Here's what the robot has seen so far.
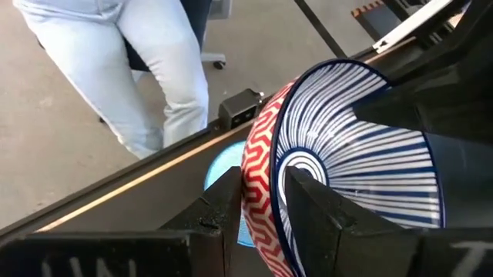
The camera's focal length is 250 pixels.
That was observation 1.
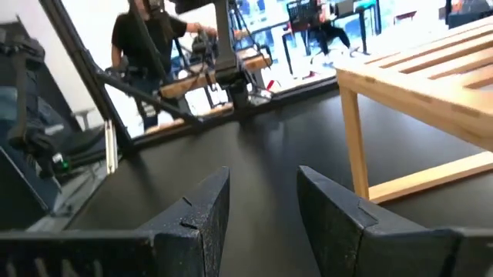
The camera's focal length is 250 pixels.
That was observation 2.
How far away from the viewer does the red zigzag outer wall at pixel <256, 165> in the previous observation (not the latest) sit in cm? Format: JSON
{"value_cm": 9.9}

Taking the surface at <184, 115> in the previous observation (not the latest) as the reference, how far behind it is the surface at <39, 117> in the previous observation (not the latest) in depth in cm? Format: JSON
{"value_cm": 39.8}

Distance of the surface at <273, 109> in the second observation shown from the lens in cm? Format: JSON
{"value_cm": 71.1}

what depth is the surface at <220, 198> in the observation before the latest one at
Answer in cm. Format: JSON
{"value_cm": 7.4}

